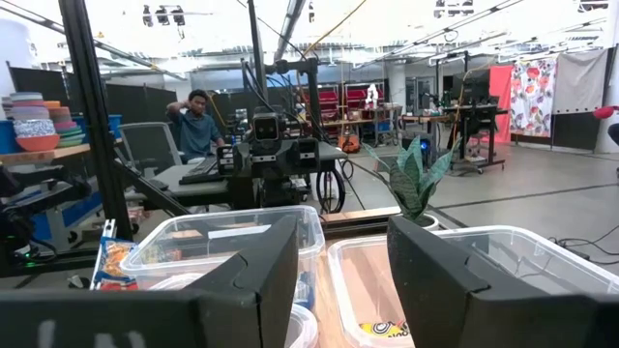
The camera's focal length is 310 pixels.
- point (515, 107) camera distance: 581 centimeters.
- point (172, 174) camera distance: 139 centimeters.
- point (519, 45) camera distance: 534 centimeters.
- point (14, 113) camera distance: 187 centimeters.
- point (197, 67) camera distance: 481 centimeters.
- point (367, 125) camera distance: 554 centimeters.
